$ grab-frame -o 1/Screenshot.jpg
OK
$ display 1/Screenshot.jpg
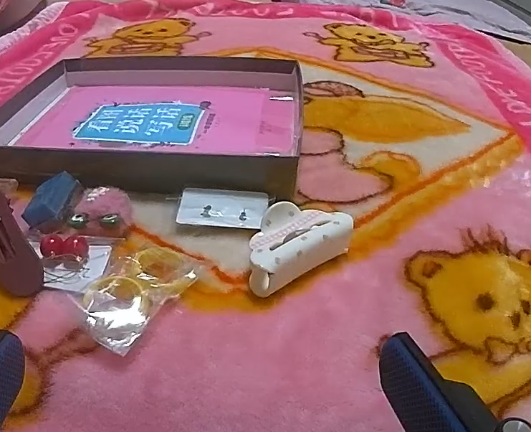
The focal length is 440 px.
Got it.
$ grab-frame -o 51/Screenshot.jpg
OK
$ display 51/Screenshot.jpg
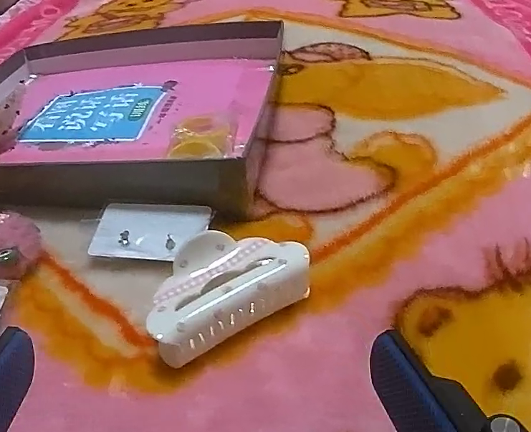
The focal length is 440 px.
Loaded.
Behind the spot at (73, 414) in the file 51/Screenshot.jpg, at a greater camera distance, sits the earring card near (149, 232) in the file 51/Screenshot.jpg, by 7.1 cm.
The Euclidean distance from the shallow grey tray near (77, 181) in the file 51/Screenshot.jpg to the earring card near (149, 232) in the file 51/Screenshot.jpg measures 5.8 cm.
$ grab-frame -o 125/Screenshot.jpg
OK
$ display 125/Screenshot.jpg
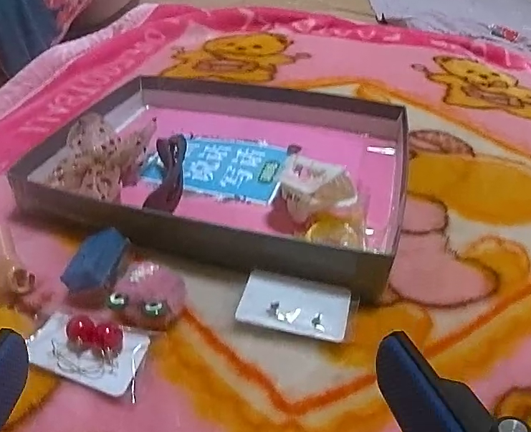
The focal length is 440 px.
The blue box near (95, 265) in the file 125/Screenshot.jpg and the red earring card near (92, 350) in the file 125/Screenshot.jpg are 5.6 cm apart.
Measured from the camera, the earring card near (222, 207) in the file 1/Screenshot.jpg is 31.7 cm away.
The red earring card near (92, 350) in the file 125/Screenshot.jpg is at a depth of 21.8 cm.
